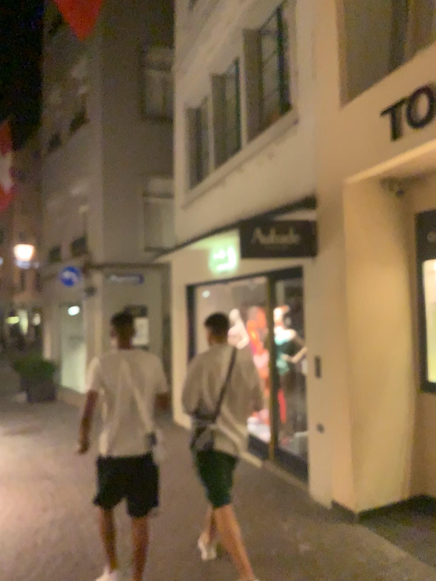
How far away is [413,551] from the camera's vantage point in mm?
3541

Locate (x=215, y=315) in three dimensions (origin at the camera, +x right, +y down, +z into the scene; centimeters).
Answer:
(-1, 22, 343)

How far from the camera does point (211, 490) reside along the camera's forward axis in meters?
3.20

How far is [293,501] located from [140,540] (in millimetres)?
1910

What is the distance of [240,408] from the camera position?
10.9ft

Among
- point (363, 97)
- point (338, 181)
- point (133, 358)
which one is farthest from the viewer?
point (338, 181)

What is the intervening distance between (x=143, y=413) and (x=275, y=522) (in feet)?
5.89

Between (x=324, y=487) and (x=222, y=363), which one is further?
(x=324, y=487)

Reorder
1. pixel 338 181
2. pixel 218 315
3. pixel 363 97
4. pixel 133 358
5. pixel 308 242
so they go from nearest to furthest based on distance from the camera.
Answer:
pixel 133 358 → pixel 218 315 → pixel 363 97 → pixel 338 181 → pixel 308 242

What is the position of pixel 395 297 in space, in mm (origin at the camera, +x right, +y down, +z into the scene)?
(1582, 117, 4410)

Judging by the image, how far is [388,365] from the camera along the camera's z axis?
4.34 m

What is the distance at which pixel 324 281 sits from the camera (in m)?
4.57

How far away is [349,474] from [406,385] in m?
0.91

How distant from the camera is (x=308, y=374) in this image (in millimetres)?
4848

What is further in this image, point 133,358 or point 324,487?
point 324,487

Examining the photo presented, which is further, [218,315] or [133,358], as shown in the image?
[218,315]

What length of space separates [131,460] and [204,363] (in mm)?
764

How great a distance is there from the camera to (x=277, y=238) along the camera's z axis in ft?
15.2

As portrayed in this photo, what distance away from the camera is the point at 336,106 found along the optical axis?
4309 mm

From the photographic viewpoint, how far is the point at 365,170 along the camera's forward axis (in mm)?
3934

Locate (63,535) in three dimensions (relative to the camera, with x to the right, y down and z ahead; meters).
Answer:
(-1.26, 2.07, 4.08)

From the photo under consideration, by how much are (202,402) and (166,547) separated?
1.42m

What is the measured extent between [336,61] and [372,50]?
41cm
